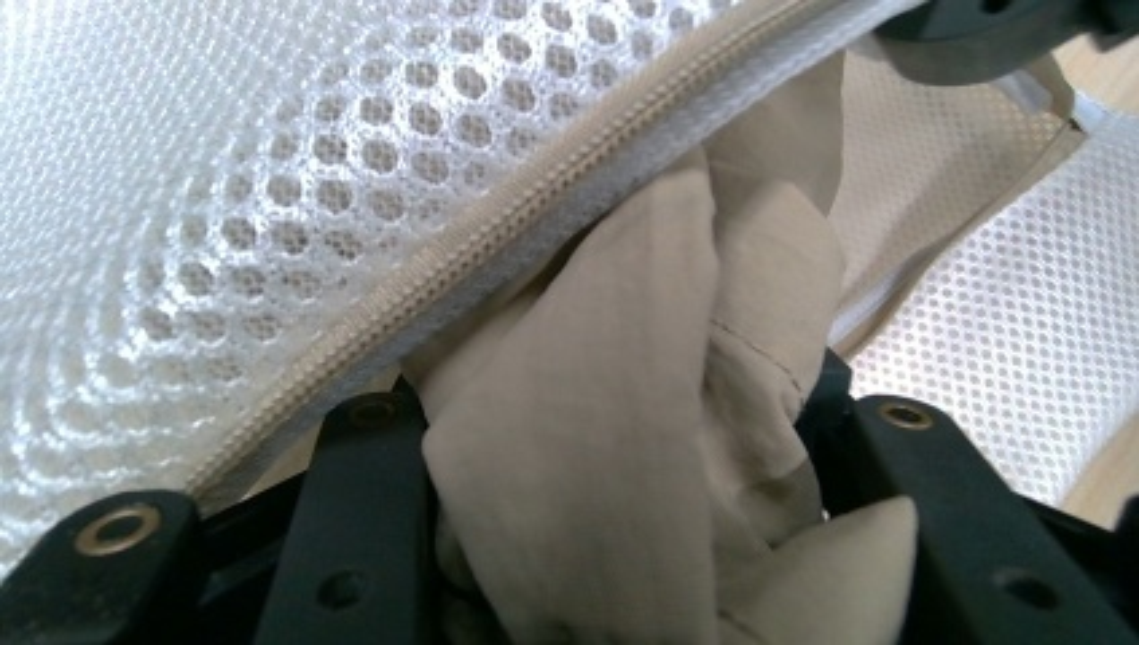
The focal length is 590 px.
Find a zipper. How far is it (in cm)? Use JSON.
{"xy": [492, 235], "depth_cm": 6.9}
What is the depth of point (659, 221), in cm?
6.9
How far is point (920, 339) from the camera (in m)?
0.185
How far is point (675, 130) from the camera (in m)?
0.070
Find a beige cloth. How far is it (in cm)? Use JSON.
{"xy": [613, 388], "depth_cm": 6.2}
